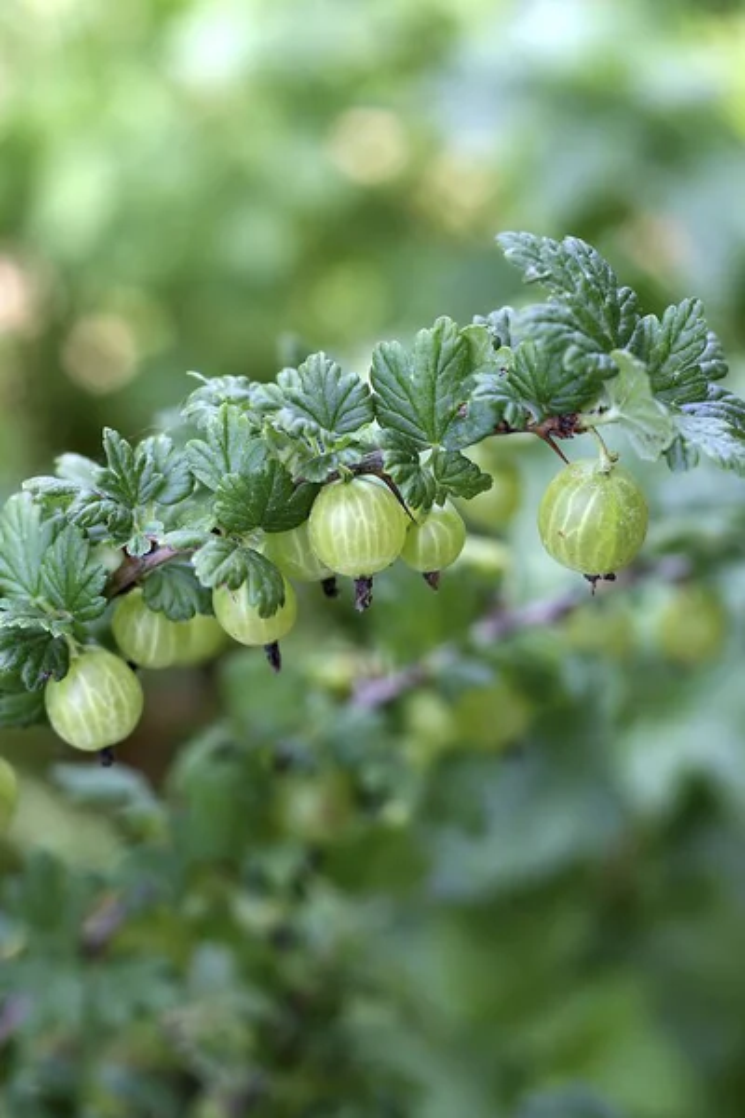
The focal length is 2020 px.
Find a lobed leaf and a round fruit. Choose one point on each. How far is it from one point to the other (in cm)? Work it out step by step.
Lobed leaf: pixel (325, 399), depth: about 30.3 cm
Round fruit: pixel (593, 517), depth: about 29.7 cm
Difference in the image plane: about 4.3 cm
Depth difference = 30.3 - 29.7 = 0.6 cm
Straight-line distance = sqrt(difference in the image plane^2 + depth difference^2) = sqrt(4.3^2 + 0.6^2) = 4.3 cm
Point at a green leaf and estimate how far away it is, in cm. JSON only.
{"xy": [574, 293], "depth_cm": 29.2}
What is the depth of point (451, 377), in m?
0.304
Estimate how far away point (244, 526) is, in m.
0.302
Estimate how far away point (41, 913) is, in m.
0.422
